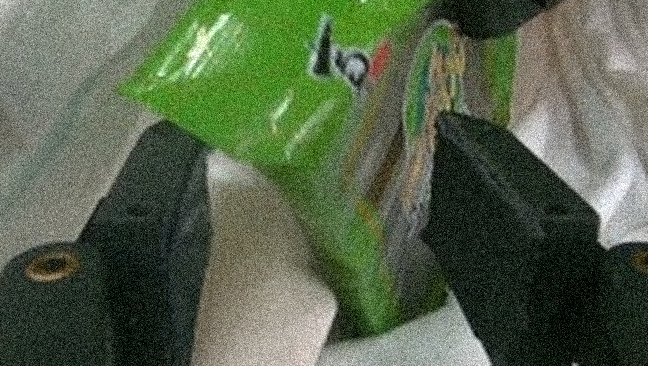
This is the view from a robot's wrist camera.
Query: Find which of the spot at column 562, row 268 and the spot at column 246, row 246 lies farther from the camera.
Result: the spot at column 246, row 246
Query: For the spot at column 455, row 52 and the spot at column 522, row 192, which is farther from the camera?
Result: the spot at column 455, row 52
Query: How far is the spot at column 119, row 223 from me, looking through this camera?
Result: 72mm
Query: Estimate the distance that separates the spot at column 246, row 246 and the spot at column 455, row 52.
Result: 76mm
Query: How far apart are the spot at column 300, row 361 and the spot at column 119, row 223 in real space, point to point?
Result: 88mm
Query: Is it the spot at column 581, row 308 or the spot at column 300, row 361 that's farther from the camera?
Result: the spot at column 300, row 361
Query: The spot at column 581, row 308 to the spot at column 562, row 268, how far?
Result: 6mm
